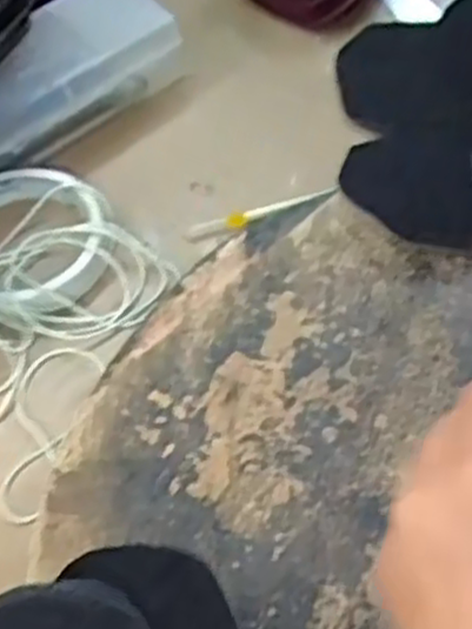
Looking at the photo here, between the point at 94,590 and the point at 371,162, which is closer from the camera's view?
the point at 94,590

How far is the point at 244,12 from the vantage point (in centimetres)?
54.1

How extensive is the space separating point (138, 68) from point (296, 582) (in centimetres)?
31.2

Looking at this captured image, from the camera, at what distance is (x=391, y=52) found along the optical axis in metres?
0.541

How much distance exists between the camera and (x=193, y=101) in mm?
506

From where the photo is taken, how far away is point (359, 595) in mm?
336

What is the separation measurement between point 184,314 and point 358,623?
0.560 ft

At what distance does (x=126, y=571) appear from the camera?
29.6cm

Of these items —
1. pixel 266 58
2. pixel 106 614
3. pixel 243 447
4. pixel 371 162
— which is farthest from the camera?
pixel 266 58

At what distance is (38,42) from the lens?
48.4 cm

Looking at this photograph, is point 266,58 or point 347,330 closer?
point 347,330

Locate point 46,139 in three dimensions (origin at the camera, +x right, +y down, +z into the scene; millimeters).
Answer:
(-106, -98, 485)

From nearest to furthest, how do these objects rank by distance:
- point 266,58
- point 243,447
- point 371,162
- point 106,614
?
1. point 106,614
2. point 243,447
3. point 371,162
4. point 266,58

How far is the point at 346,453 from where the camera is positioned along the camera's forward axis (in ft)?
1.220

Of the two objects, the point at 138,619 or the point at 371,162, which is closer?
the point at 138,619

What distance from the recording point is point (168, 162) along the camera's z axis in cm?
48.4

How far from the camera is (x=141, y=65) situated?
1.650 ft

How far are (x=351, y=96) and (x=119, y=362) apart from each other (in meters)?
0.226

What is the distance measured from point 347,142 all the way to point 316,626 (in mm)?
276

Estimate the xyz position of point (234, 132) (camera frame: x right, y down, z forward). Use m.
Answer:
(0.000, -0.104, 0.490)

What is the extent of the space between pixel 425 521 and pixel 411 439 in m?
0.130

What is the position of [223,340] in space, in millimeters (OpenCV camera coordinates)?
(-6, 13, 409)

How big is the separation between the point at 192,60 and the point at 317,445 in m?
0.265
